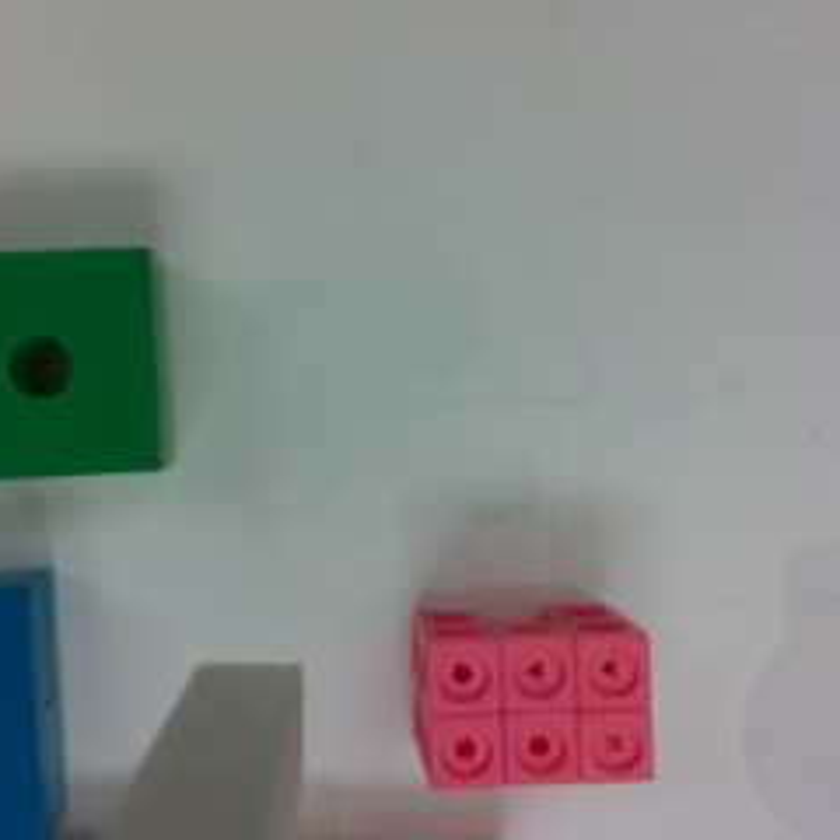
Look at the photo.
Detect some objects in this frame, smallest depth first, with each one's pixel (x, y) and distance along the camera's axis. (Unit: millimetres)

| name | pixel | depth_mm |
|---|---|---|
| pink snap cube block | [456, 663] | 283 |
| pink snap cube block | [537, 659] | 285 |
| pink snap cube block | [610, 656] | 286 |
| pink snap cube block | [460, 754] | 288 |
| pink snap cube block | [617, 747] | 289 |
| pink snap cube block | [540, 747] | 289 |
| pink snap cube block | [586, 610] | 313 |

